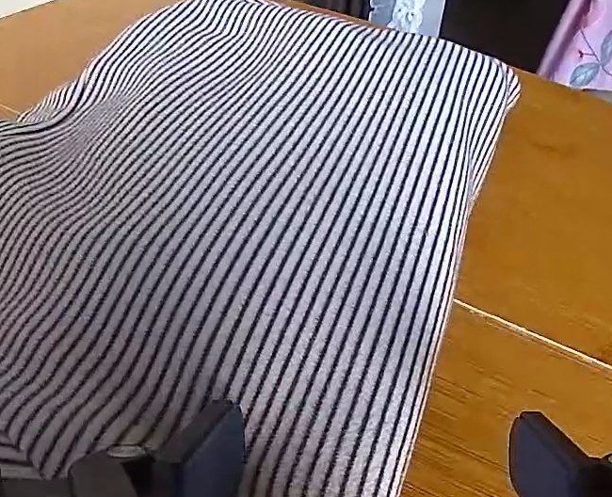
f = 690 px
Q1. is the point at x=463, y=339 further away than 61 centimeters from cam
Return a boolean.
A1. False

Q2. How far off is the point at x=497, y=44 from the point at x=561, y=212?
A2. Roughly 207.8 centimeters.

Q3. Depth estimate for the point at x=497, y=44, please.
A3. It's about 223.1 centimeters away.

